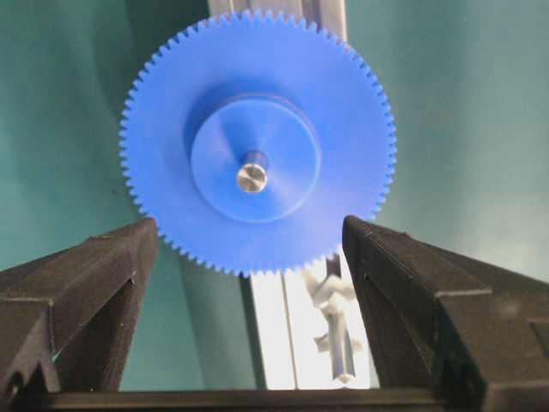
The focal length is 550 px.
pixel (545, 43) z-depth (metres): 0.261
sensor-to-pixel (139, 361) distance (metres): 0.345
pixel (313, 357) range from camera (metres): 0.306
pixel (78, 359) depth estimate (metres): 0.128
